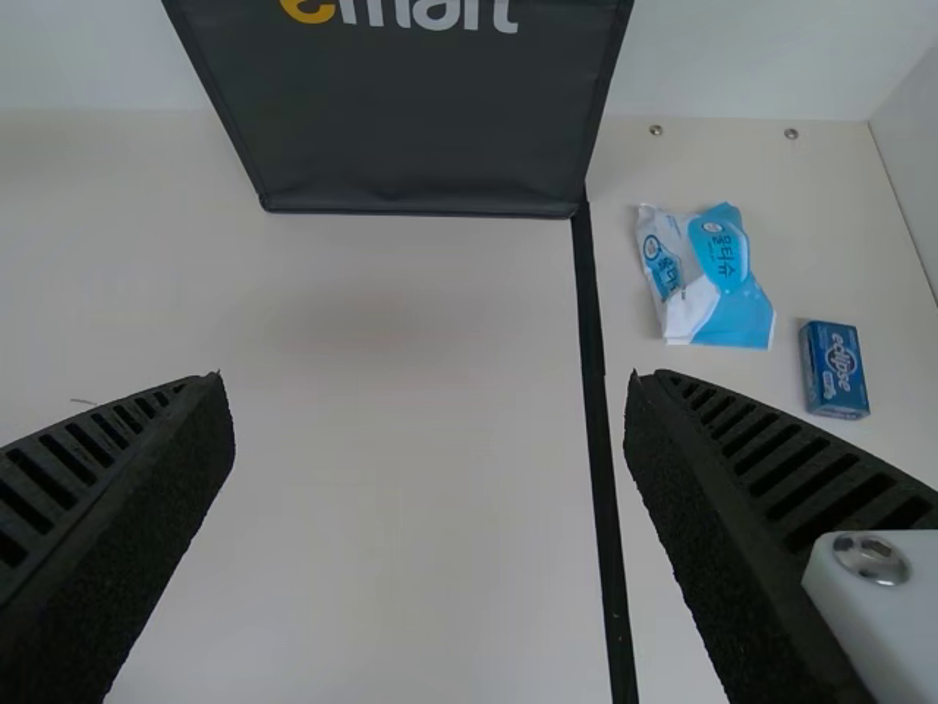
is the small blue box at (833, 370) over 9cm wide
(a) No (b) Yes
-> a
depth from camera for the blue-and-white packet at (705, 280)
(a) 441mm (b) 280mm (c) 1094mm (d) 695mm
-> a
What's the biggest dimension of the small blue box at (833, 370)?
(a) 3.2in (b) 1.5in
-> a
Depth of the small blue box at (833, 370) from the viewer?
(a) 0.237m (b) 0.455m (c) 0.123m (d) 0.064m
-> b
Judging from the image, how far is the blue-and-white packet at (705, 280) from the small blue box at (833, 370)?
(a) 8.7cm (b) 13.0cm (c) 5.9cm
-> b
